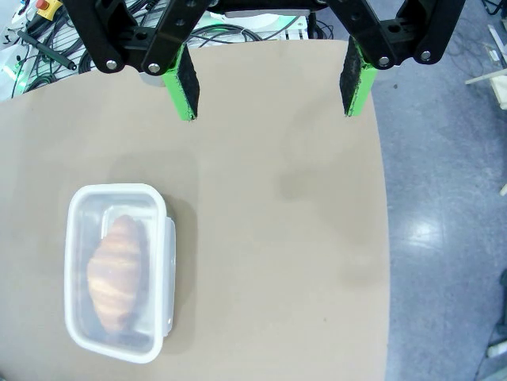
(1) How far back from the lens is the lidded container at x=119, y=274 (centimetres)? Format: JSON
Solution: {"value_cm": 33.0}
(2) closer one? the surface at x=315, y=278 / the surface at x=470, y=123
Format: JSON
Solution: {"value": "surface at x=315, y=278"}
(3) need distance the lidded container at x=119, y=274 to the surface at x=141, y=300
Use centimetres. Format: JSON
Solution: {"value_cm": 4.5}
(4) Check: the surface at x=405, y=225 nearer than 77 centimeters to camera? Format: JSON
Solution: {"value": false}
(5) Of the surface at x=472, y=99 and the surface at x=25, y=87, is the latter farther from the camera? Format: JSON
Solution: {"value": false}
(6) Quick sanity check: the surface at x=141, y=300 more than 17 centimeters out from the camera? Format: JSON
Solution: {"value": true}
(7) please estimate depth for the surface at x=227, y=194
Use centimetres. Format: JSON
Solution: {"value_cm": 34.0}
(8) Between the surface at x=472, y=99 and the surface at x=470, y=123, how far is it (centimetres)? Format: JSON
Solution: {"value_cm": 16.4}
